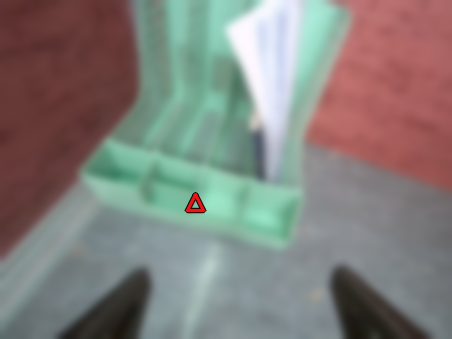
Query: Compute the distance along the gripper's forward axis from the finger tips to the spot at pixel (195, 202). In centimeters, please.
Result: 20.7 cm.
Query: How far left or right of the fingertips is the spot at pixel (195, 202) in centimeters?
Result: Left: 7.9 cm.
